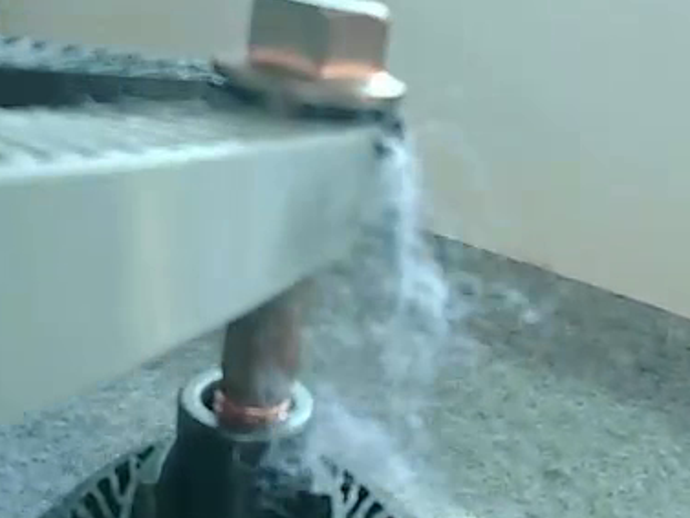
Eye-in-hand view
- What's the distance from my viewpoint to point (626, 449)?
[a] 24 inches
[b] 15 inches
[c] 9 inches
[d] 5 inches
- b
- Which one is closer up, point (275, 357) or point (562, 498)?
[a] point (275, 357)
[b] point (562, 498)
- a
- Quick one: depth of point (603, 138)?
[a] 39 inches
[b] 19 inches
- b
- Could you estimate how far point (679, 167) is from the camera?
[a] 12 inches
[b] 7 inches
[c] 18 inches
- c
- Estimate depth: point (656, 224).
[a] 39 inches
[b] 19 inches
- b
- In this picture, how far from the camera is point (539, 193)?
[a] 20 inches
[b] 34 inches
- a
